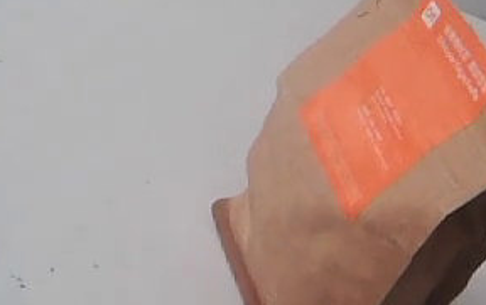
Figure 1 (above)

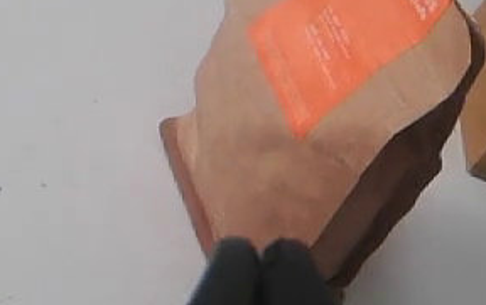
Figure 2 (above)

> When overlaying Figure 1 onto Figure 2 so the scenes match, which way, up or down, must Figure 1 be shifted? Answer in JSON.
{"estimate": "up"}
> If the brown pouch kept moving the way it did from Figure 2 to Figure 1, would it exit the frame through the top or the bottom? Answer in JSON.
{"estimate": "the bottom"}
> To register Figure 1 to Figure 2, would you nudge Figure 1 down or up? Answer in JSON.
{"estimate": "up"}
